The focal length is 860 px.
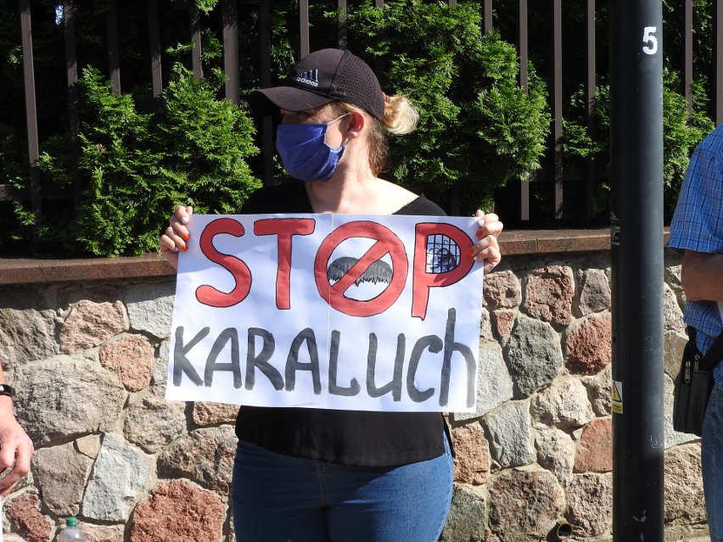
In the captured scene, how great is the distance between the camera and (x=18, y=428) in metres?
2.04

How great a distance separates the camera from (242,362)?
223 centimetres

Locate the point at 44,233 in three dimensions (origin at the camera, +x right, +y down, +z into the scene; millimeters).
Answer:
(-1287, -152, 3490)

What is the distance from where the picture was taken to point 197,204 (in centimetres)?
356

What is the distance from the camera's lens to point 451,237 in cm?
221

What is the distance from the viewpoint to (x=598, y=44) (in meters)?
4.75

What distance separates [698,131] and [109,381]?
3157 millimetres

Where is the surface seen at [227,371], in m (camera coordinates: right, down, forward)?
(-0.35, 0.26, 2.23)

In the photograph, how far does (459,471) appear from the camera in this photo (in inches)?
154

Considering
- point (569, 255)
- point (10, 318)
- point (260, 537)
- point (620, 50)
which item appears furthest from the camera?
point (569, 255)

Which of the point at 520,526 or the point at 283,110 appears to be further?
the point at 520,526

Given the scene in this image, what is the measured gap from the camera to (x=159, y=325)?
3.43 metres

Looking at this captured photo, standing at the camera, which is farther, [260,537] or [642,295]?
[642,295]

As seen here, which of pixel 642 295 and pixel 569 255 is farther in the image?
pixel 569 255

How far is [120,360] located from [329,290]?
1.49 meters

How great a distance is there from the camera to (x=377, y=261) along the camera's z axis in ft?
7.27

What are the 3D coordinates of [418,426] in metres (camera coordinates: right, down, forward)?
(0.14, 0.39, 2.13)

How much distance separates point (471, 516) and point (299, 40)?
232 centimetres

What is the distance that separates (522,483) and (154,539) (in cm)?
168

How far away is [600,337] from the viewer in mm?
4094

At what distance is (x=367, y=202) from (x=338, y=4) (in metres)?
1.87

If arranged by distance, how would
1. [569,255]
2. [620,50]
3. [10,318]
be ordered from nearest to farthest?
[620,50] < [10,318] < [569,255]

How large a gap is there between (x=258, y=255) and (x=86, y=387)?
1.41 meters
